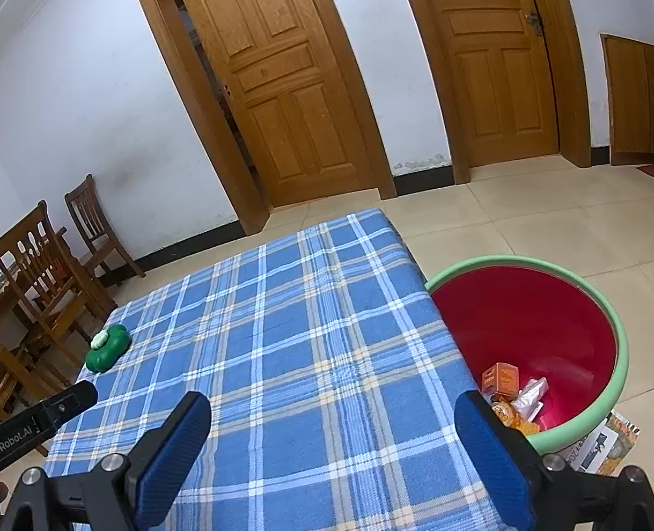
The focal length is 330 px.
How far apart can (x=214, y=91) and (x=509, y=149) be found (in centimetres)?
200.1

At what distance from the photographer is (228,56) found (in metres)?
1.740

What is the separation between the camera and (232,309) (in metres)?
0.424

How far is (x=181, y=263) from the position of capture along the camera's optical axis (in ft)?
7.249

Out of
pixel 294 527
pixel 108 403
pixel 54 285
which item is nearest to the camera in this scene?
pixel 294 527

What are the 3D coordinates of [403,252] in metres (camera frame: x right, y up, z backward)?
(0.094, 0.017, -0.397)

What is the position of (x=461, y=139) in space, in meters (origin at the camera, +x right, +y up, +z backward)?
(0.747, 0.727, -1.656)

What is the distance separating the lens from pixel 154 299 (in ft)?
1.784

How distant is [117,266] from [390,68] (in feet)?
7.998

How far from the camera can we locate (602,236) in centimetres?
104.3

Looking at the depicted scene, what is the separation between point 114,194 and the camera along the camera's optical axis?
199.4cm

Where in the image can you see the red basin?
(614, 377)

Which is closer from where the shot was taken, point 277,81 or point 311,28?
point 311,28

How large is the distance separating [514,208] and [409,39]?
100.9 centimetres

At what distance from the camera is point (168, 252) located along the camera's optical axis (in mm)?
2264

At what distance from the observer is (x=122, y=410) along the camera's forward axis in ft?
1.069

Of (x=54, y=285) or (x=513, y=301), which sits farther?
(x=54, y=285)

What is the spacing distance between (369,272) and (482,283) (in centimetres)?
14.3
